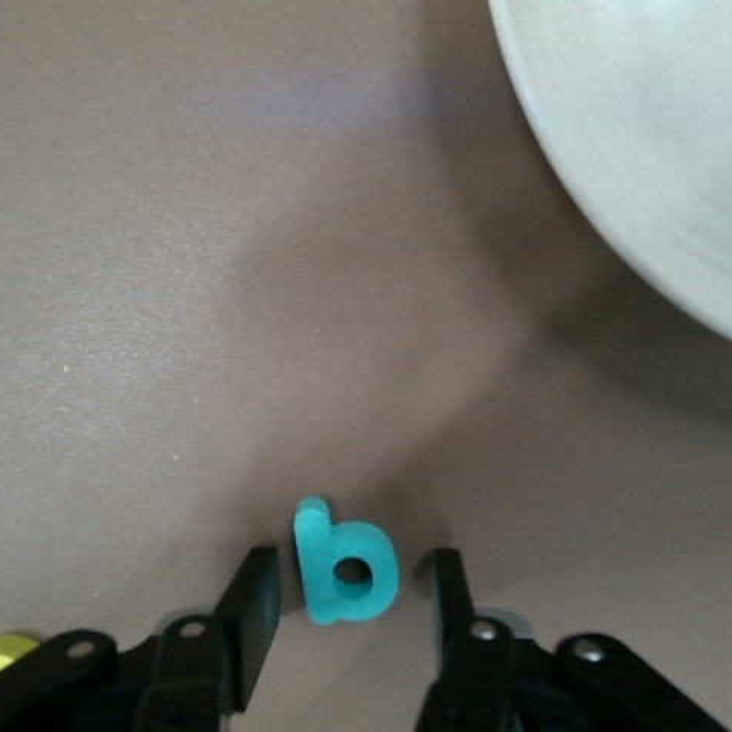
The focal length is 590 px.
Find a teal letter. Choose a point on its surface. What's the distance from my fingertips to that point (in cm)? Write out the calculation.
Where the fingertips would meet: at (358, 583), depth ≈ 16.4 cm
Teal letter: at (334, 598), depth ≈ 15.2 cm
Ahead = object depth - fingertip depth = 15.2 - 16.4 = -1.2 cm
Right of the fingertips ≈ -0.5 cm
Down from the fingertips ≈ 0.0 cm
Total distance = √(ahead² + right² + down²) = √((-1.2)² + (-0.5)² + 0.0²) = 1.3 cm
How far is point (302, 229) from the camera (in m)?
0.14
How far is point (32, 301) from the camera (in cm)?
14.3
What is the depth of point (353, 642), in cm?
16.2
